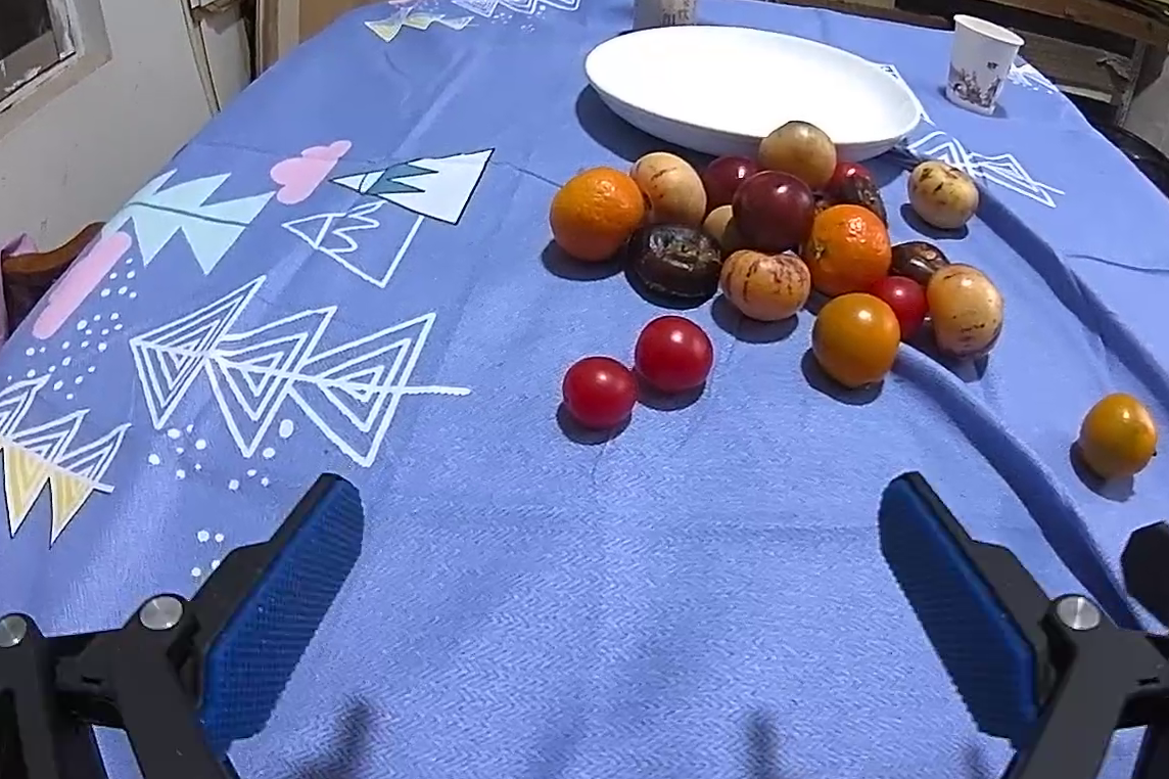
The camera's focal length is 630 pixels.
**A person stands across from the camera looking straight at it. To that person, is the paper cup on the right or left side of the red tomato near (670, 354)?**
Left.

**If the paper cup must leave the photo by the nearest side, which way does it travel, left or right?**
Right.

**Going from the bottom of the image toward the top, which do you get to later: the red tomato near (670, 354) or the orange fruit near (597, 211)?**
The orange fruit.

